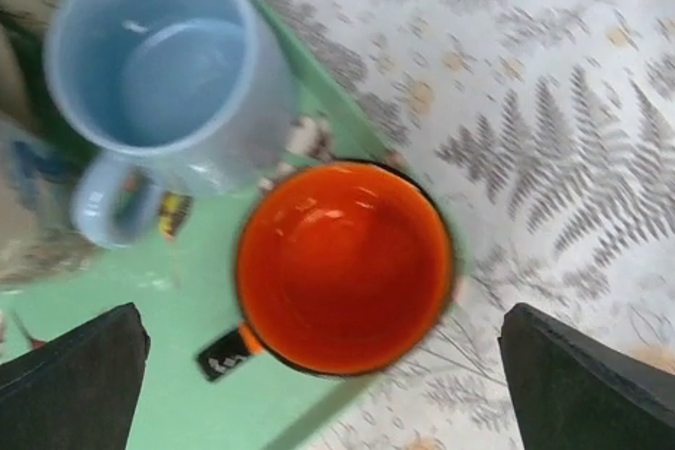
To slide the light blue mug at (171, 83) toward the orange mug at (346, 248), which way do I push it, left or right, from the camera's view?
1: left
2: right
2
Would a block dropped immediately to the image-right of the light blue mug at (171, 83) crowd the space between the light blue mug at (171, 83) and the orange mug at (346, 248)?
1: no
2: yes
2
